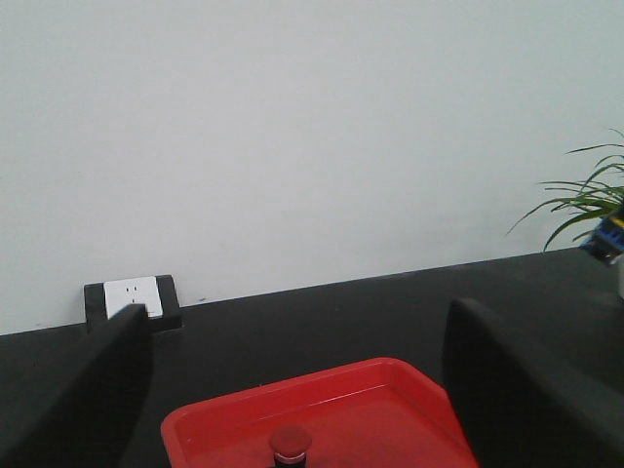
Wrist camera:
Check whether the distance from the camera to the surface at (217,240) exceeds 210 cm. Answer: no
Now find how far the surface at (564,118) is from the surface at (406,265). Answer in centimeters. Answer: about 57.4 cm
Estimate the real-world distance between the surface at (241,222) and the surface at (217,240). Answer in centimeters. Answer: about 5.6 cm
What's the depth to the surface at (241,222)? Answer in centimeters. Answer: about 93.9 cm
what's the gap in depth from the surface at (187,406) to the surface at (35,326)
Answer in centimeters. Answer: about 25.7 cm
How much distance separates the camera from the surface at (406,265)? Answer in centimeters. Answer: about 114.1 cm
I'd like the distance from the camera to the surface at (267,413). Answer in centimeters. Answer: about 59.0 cm
Straight-line distance, the surface at (35,326) to the surface at (267,413)? Answer in centimeters. Answer: about 47.2 cm
